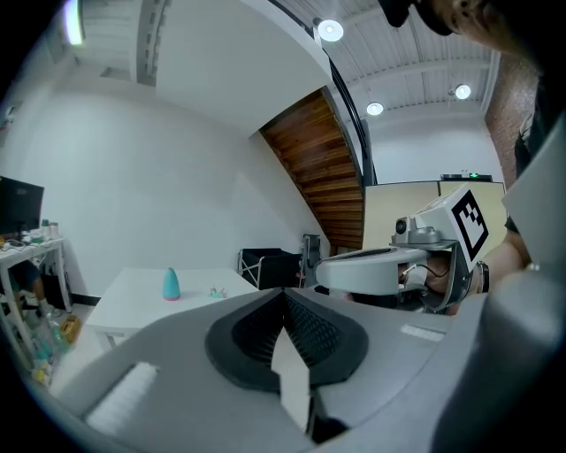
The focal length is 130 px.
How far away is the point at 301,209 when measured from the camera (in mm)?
2806

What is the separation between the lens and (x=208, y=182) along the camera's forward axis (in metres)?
1.528

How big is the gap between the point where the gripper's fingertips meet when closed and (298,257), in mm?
1931

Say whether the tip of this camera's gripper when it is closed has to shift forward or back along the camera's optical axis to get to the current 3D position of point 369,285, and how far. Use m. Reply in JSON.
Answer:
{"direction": "back", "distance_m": 0.030}

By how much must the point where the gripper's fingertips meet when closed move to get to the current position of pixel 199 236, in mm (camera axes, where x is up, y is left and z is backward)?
(-116, 1044, -1376)

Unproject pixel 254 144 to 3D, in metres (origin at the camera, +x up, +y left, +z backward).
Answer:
(1.271, 0.469, -1.952)

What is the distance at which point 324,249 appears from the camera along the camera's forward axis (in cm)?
354.1

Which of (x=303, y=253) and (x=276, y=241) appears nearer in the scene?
(x=276, y=241)

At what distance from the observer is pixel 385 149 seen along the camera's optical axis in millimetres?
2840

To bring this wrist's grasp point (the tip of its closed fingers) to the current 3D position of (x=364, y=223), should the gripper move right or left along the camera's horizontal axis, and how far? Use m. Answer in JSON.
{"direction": "right", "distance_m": 1.037}

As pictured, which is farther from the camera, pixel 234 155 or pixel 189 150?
pixel 234 155

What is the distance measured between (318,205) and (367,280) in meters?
2.990

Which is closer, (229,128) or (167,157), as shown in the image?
(167,157)

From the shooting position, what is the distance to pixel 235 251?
5.999 ft

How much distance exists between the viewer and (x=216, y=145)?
1546 mm

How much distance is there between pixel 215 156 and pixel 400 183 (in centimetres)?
234.7

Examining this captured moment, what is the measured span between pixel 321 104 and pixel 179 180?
195.2cm

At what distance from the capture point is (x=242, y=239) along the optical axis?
1.904 m

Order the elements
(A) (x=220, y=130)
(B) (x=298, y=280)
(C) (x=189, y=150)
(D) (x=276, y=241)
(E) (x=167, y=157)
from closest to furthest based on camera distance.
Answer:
1. (E) (x=167, y=157)
2. (C) (x=189, y=150)
3. (A) (x=220, y=130)
4. (B) (x=298, y=280)
5. (D) (x=276, y=241)

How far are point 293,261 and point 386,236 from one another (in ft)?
4.174

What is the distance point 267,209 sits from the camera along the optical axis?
2.208 m

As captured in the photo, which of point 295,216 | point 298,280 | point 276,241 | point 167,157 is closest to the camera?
point 167,157

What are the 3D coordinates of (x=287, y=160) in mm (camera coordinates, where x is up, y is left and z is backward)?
(1166, -86, -2349)

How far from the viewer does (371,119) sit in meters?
3.057

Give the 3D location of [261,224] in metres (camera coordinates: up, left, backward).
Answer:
(-0.020, 0.353, -2.124)

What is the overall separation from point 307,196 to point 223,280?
2445mm

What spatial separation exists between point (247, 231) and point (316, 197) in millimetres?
1625
